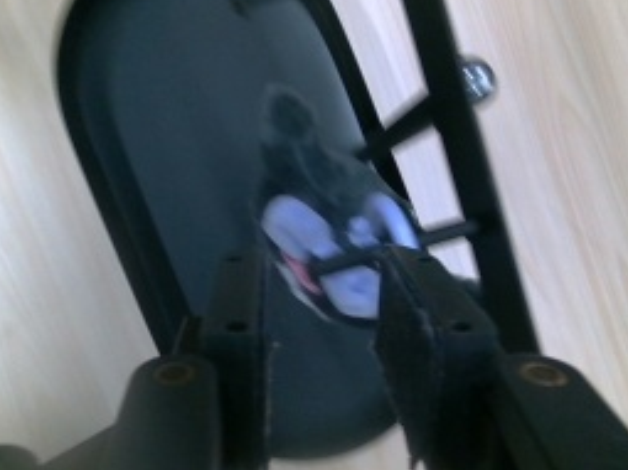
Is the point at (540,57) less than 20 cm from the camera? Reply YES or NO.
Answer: NO
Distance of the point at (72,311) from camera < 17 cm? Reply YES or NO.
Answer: NO
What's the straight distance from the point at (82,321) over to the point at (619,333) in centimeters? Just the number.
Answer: 32.0
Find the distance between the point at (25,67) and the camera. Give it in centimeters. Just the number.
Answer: 29.8
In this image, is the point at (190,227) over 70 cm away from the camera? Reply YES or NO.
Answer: NO
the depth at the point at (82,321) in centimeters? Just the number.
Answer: 30.8
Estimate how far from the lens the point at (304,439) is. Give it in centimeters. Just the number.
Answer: 31.8
